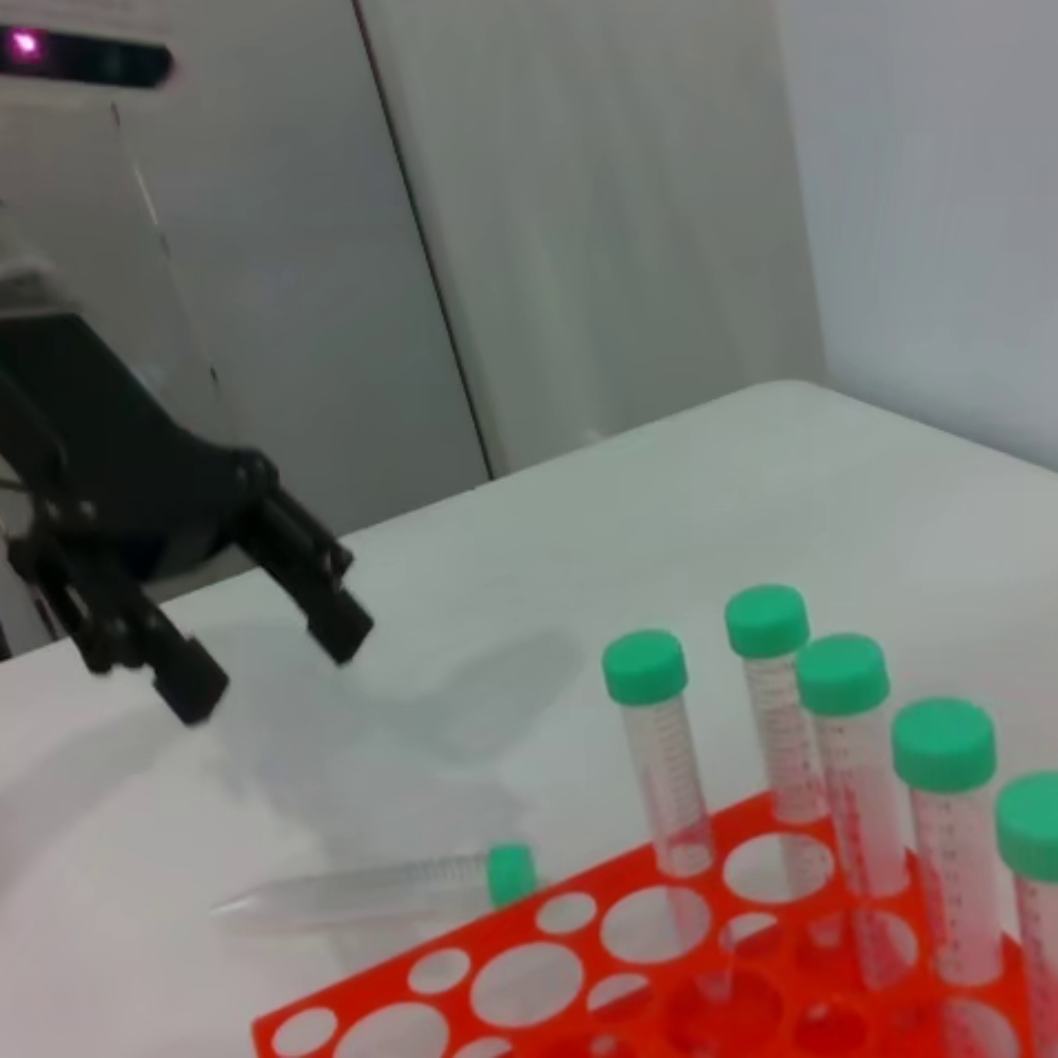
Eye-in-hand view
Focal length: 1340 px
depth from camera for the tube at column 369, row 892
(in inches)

18.8 in

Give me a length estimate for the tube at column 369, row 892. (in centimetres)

11.6 cm

